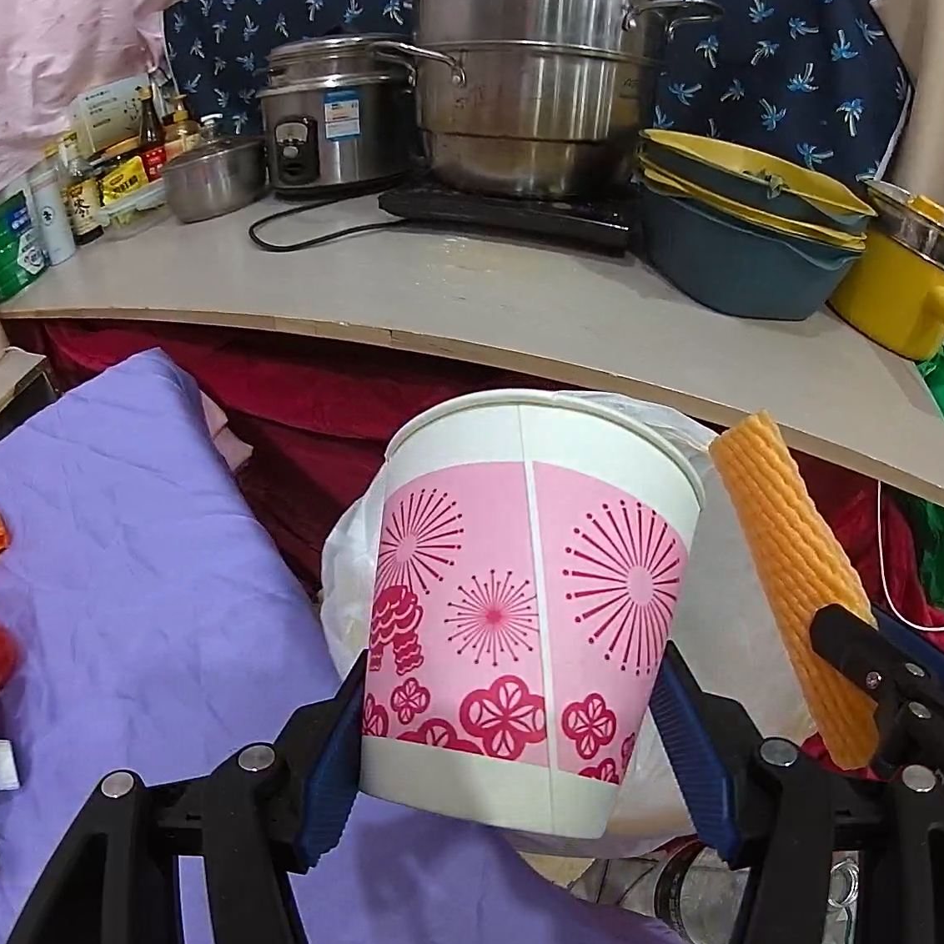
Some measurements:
Please tell me whether the purple cloth at pixel (171, 642) or the pink-and-white paper cup at pixel (537, 518) is farther from the camera.
The purple cloth.
How wide does the hand have to open to take the pink-and-white paper cup at pixel (537, 518)?
6.2 centimeters.
